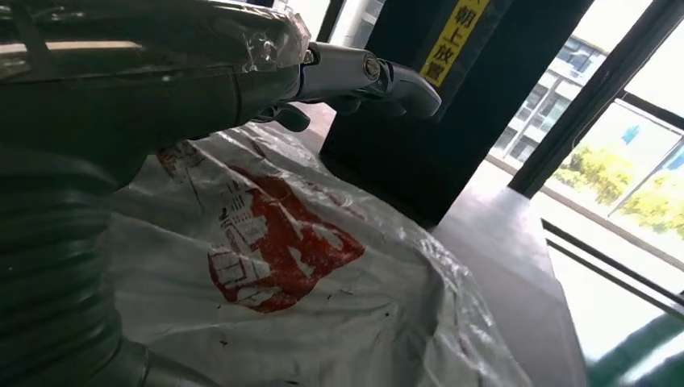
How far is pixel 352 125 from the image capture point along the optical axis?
365 millimetres

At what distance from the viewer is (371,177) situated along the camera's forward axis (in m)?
0.38

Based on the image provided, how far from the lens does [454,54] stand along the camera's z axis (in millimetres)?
302
